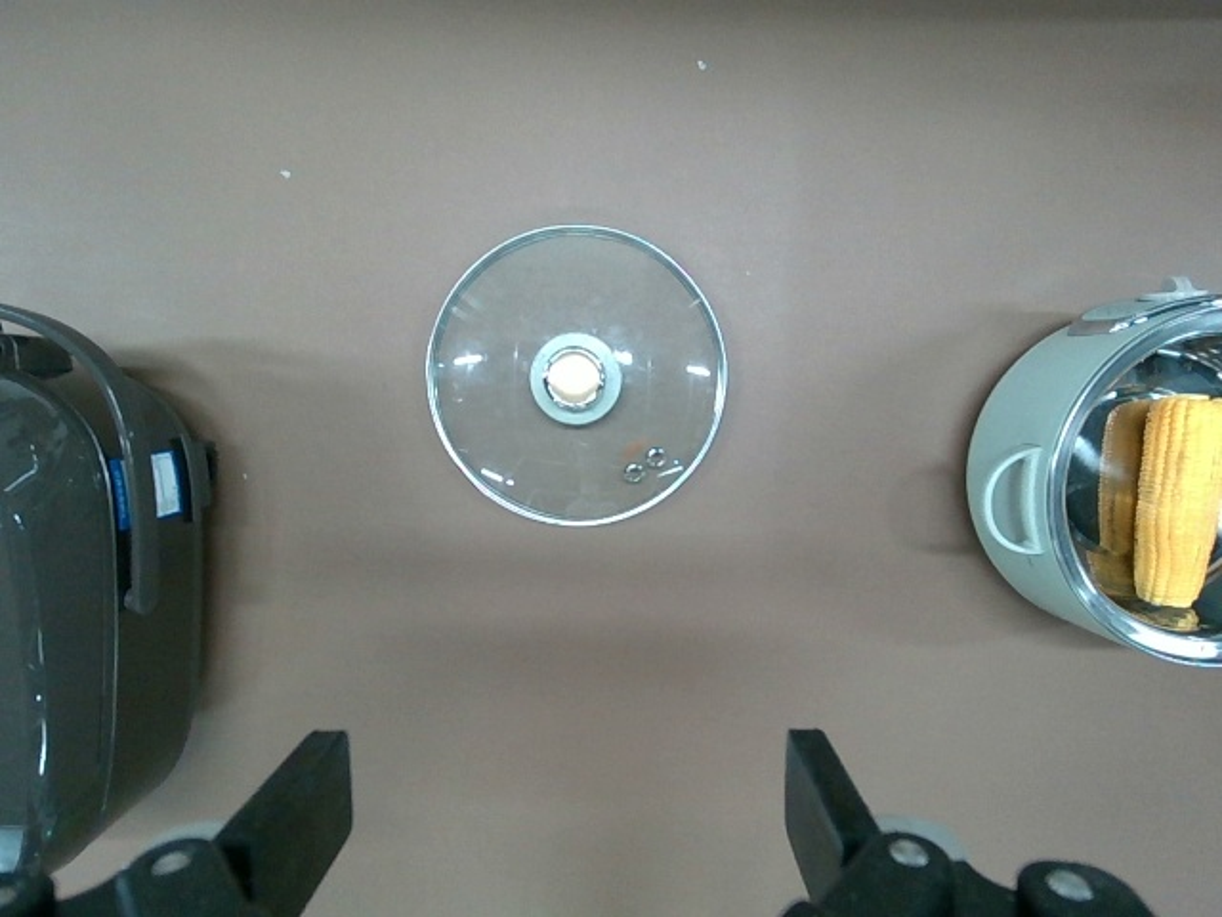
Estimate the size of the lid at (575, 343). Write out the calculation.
Real size ≈ 23.9 cm
Edges: (575, 226), (575, 524)
Size in pixels = 524 - 226 = 298 px
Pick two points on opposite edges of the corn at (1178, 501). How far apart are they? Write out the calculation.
Real size ≈ 14.9 cm
Edges: (1168, 606), (1189, 395)
Size in pixels = √((1189 - 1168)² + (606 - 395)²) = 212 px
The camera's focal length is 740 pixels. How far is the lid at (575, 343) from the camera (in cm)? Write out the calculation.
Depth = focal length · real size / size in pixels = 740 · 23.9 / 298 = 59.3 cm
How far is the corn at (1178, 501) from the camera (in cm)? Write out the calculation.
Depth = focal length · real size / size in pixels = 740 · 14.9 / 212 = 52.0 cm
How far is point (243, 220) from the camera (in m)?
0.588
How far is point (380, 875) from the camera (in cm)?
63.8
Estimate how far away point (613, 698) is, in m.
0.623
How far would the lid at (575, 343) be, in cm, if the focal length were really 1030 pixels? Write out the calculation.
Depth = focal length · real size / size in pixels = 1030 · 23.9 / 298 = 82.6 cm
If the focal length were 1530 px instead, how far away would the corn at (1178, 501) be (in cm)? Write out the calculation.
Depth = focal length · real size / size in pixels = 1530 · 14.9 / 212 = 107.5 cm
